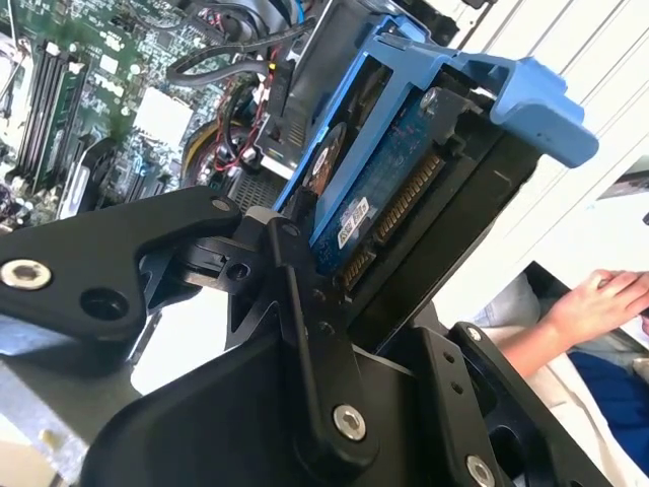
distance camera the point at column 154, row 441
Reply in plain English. Roughly 2.2 inches.
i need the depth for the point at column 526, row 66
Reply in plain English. Close to 3.5 inches.
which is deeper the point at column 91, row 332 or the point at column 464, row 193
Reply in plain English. The farther one is the point at column 464, row 193.
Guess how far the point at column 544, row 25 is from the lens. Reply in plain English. Looks like 14.2 inches.
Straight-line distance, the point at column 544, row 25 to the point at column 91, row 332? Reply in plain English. They're about 17.1 inches apart.
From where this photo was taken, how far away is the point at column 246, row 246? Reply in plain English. I'd say 4.3 inches.
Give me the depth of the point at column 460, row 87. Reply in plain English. The camera is 4.0 inches from the point at column 460, row 87.
